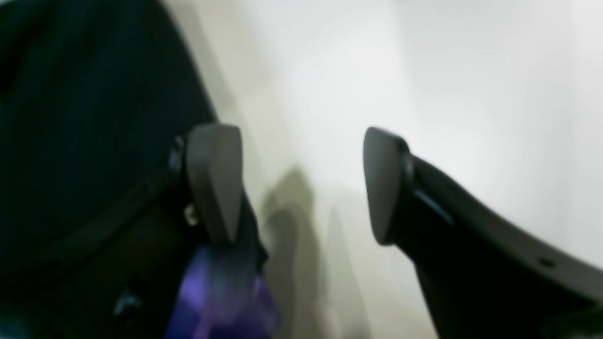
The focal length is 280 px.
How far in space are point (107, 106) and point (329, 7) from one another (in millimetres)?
158

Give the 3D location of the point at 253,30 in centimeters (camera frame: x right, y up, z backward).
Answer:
(-3.2, 9.3, -18.5)

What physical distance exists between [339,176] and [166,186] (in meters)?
0.110

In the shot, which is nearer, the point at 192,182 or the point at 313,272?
the point at 192,182

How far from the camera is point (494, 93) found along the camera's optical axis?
16.9 cm

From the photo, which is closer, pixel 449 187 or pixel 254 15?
pixel 449 187

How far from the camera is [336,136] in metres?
0.172

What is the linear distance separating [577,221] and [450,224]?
15.0 centimetres

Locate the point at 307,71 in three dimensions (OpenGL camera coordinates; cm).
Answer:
(0.4, 6.3, -17.9)

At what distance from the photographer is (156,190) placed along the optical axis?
0.075 meters

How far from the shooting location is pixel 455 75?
0.172 metres

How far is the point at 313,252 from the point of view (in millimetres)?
164

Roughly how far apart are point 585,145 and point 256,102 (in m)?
0.198

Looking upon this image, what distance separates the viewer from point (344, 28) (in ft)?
0.594

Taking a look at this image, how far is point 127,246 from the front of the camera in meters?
0.063

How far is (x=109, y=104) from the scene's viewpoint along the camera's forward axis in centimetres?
17.8

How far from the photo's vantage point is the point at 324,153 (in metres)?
0.171

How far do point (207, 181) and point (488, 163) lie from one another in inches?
6.26

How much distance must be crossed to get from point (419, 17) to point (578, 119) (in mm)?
114

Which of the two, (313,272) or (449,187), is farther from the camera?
(313,272)

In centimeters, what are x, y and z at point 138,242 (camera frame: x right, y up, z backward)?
(-3.9, -1.7, -6.6)
